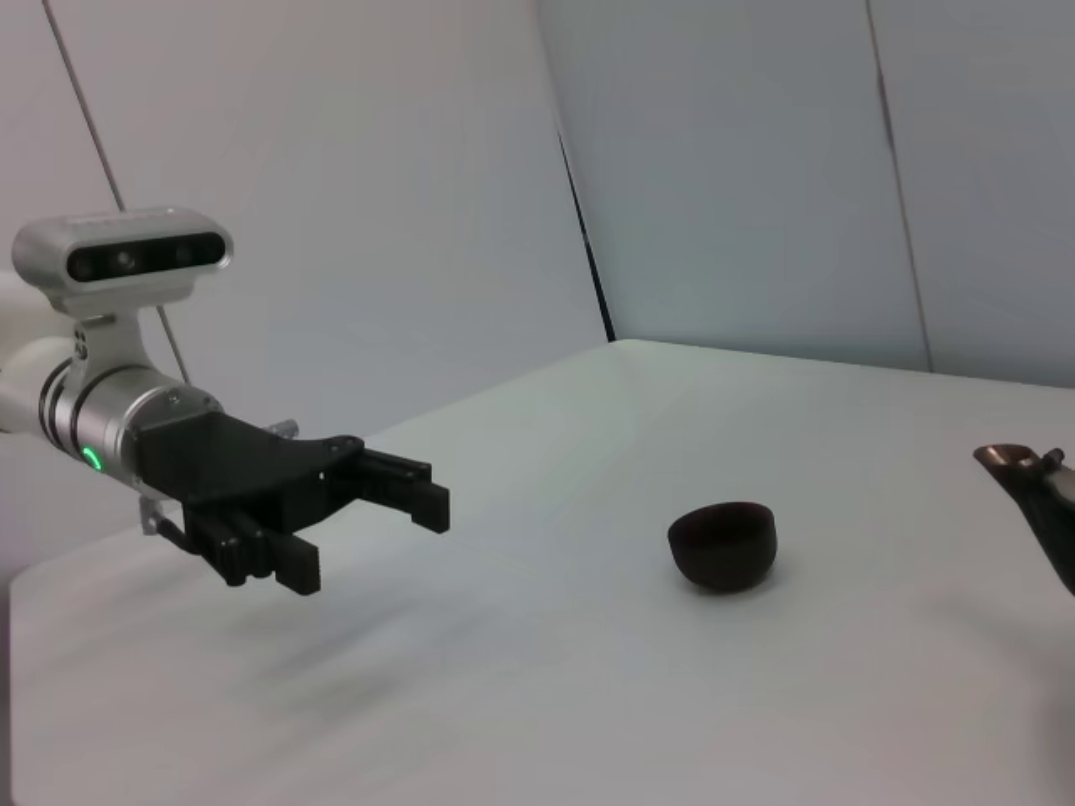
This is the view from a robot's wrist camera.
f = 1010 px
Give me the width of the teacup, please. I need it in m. 0.048 meters.
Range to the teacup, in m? 0.470 meters.
